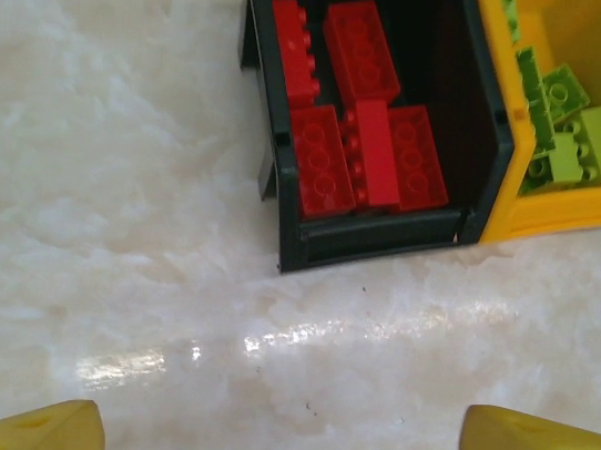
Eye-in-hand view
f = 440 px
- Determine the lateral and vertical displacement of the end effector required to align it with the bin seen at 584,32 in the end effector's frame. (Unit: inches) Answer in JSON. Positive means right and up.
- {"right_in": 8.0, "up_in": 3.4}
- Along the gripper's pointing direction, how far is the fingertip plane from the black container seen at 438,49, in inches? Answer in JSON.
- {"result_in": 8.5}
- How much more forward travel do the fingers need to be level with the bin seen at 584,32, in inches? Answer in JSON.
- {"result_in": 10.3}
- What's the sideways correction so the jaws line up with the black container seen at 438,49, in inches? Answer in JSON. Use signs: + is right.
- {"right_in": 3.6}
